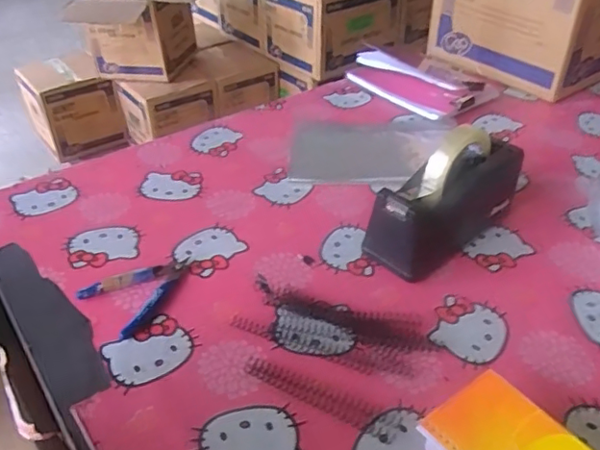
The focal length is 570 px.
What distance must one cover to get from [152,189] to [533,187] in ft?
1.697

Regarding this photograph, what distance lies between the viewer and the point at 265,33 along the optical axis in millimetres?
2483

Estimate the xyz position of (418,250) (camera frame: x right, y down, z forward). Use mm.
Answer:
(131, 28, 629)

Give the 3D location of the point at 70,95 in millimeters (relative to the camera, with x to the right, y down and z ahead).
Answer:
(-908, -512, 2262)

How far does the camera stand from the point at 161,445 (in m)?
0.471

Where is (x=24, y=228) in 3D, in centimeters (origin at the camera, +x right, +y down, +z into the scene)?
(-34.3, 0.4, 71.1)

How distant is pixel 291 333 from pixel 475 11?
77.1 centimetres

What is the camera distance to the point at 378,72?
1052 mm

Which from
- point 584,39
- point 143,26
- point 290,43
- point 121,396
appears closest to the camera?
point 121,396

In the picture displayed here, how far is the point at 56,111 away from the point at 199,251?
6.229 feet

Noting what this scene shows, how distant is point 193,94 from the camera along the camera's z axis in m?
2.212

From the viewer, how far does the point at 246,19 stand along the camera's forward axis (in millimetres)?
2561

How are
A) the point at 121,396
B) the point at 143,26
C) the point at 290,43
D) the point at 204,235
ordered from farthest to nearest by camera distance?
the point at 290,43, the point at 143,26, the point at 204,235, the point at 121,396

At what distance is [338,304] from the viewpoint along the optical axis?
0.597 metres

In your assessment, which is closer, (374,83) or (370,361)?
(370,361)

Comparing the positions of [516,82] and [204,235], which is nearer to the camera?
[204,235]

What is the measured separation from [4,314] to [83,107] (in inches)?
74.32

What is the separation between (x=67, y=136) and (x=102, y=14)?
0.604 metres

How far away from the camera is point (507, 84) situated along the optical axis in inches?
40.68

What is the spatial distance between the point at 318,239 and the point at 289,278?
0.077 m

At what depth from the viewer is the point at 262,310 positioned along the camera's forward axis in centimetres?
58.9

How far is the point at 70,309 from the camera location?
59.9 cm

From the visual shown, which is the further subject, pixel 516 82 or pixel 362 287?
pixel 516 82
